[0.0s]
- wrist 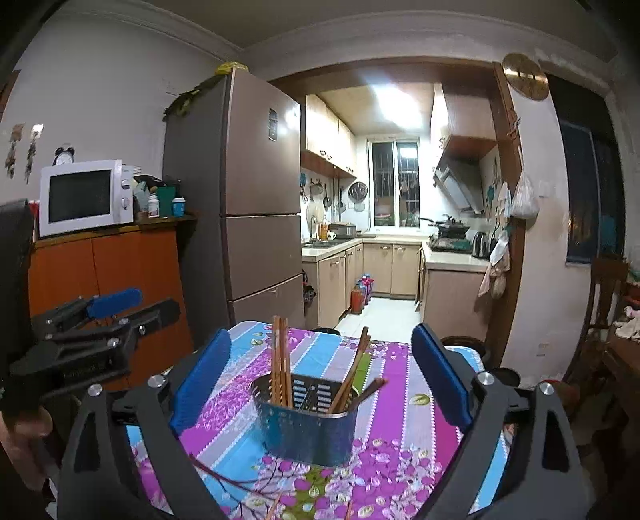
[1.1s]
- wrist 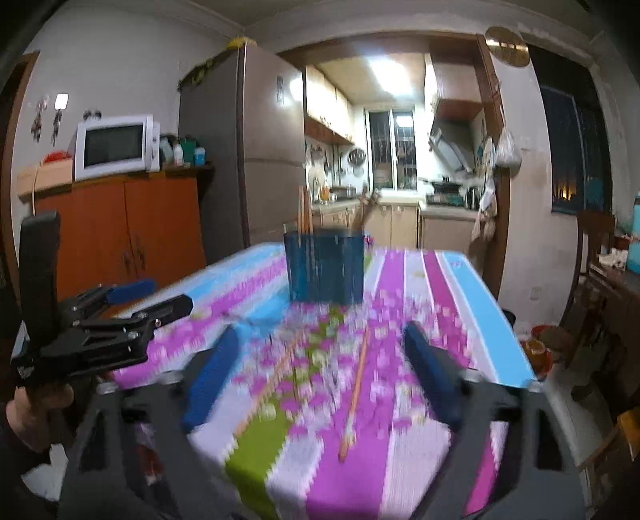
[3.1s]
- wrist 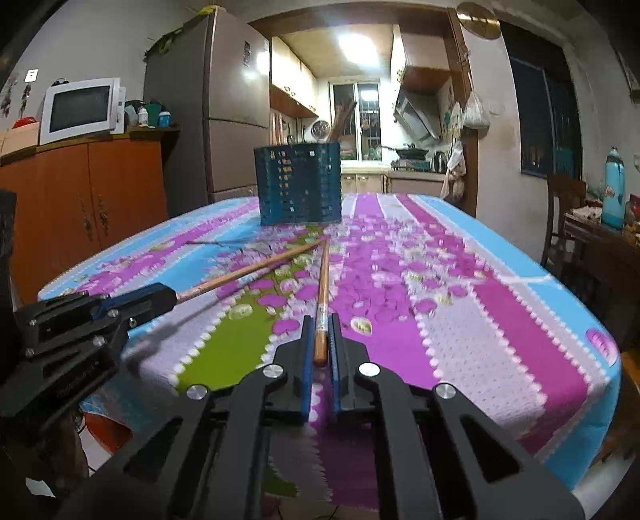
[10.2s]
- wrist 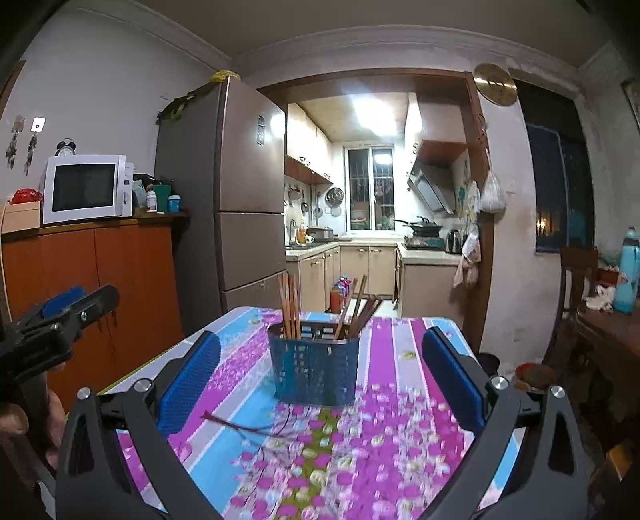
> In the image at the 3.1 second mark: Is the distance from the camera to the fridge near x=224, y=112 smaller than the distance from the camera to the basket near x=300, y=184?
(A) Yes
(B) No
(B) No
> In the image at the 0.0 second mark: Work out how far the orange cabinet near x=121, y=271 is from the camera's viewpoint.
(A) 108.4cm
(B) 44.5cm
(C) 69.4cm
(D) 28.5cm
(C) 69.4cm
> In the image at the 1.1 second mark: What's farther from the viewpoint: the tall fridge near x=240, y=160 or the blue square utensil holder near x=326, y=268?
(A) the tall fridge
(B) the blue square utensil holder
(A) the tall fridge
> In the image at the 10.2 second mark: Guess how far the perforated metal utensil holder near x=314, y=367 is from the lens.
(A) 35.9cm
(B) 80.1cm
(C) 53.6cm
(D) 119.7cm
(A) 35.9cm
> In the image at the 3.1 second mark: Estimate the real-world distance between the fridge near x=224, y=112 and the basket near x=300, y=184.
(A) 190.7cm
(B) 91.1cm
(B) 91.1cm
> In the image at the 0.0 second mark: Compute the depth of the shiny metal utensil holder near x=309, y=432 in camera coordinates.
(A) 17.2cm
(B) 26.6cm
(B) 26.6cm
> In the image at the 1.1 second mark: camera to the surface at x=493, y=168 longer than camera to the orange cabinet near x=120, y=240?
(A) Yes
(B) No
(A) Yes
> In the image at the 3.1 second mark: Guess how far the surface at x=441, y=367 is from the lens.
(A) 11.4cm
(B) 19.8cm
(A) 11.4cm
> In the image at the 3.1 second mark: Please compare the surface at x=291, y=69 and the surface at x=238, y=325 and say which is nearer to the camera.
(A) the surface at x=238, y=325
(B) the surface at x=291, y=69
(A) the surface at x=238, y=325
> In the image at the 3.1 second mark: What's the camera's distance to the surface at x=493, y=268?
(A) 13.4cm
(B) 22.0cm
(B) 22.0cm
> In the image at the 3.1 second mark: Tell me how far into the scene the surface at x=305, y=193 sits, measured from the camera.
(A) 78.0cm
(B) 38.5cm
(B) 38.5cm
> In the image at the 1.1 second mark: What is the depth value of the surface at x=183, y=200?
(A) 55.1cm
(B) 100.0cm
(B) 100.0cm
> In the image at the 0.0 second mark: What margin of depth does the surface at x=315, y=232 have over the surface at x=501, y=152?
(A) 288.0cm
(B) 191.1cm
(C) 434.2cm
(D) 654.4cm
(B) 191.1cm
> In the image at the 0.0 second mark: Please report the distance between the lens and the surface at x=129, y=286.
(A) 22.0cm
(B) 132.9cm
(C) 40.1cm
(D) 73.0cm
(D) 73.0cm
